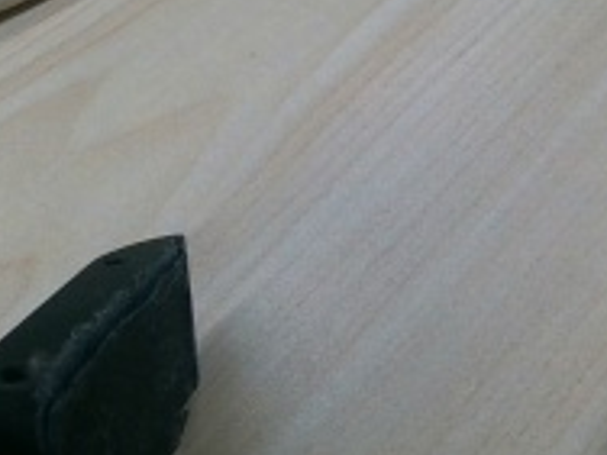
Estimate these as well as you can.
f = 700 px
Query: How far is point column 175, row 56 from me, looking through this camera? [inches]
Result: about 5.5 inches
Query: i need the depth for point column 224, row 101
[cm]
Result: about 13.2 centimeters
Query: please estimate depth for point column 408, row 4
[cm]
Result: about 13.9 centimeters
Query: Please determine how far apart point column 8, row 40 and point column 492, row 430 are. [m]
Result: about 0.117 meters
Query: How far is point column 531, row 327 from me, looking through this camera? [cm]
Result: about 10.4 centimeters
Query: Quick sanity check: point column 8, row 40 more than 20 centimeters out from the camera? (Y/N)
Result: N
